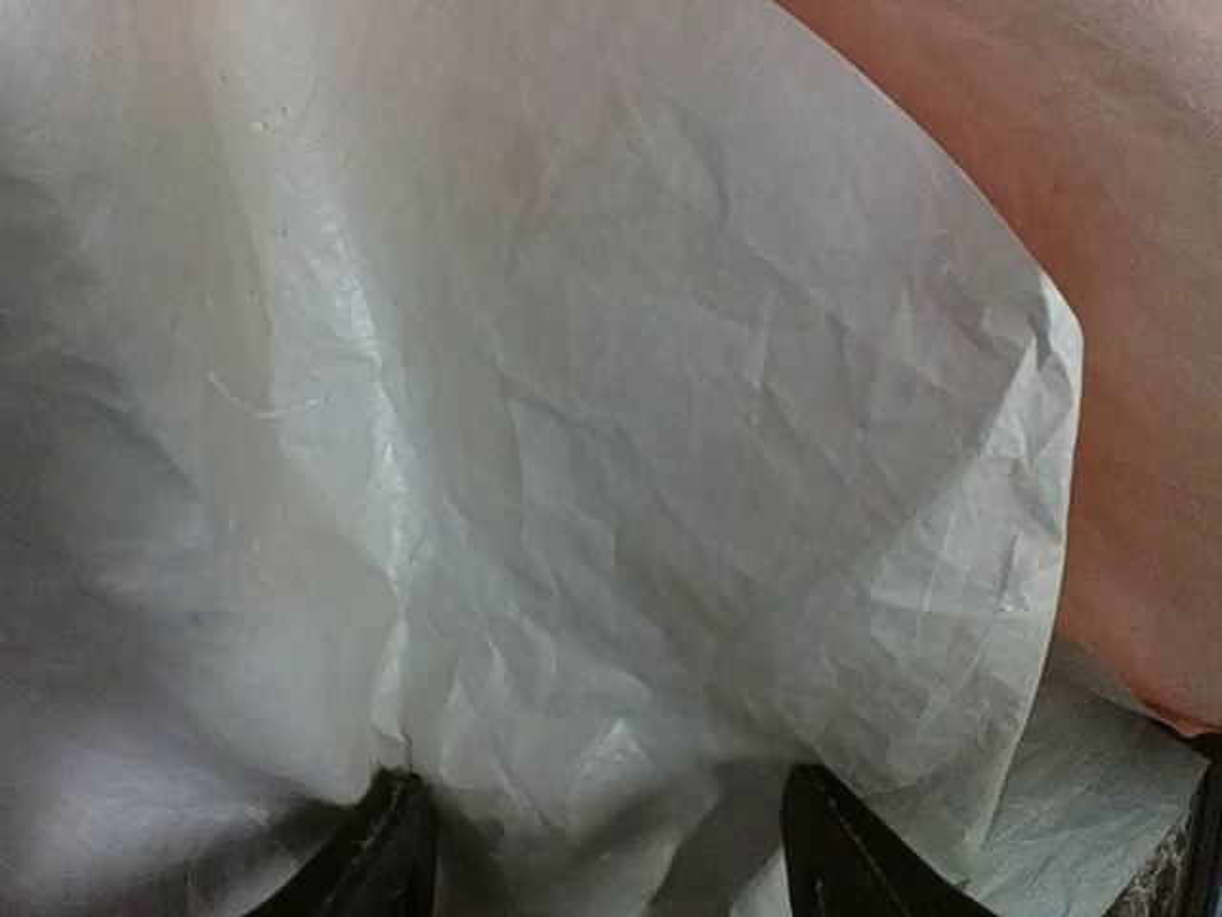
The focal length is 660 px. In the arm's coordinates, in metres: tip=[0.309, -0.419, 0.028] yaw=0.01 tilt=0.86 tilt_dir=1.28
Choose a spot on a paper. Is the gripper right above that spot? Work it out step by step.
Paper: at (541, 405)
Spot straight below the gripper: (610, 807)
Offset right in the image ≈ -0.015 m
Offset up in the image ≈ 0.059 m
Image right, in the arm's axes = (cos(yaw), sin(yaw)) = (cos(0.01), sin(0.01)) = (1.000, 0.010)
Image up, in the arm's axes = (-sin(yaw), cos(yaw)) = (-0.010, 1.000)
Move = offset right × image right + offset up × image up = -0.015 × (1.000, 0.010) + 0.059 × (-0.010, 1.000) = (-0.016, 0.059) m
Goal = tip + move = (0.309, -0.419) + (-0.016, 0.059) = (0.293, -0.360) m
Length of the move = √((-0.016)² + 0.059²) = 0.061 m
Lined up (within 0.02 m)? 0.061 ≥ 0.02, so no
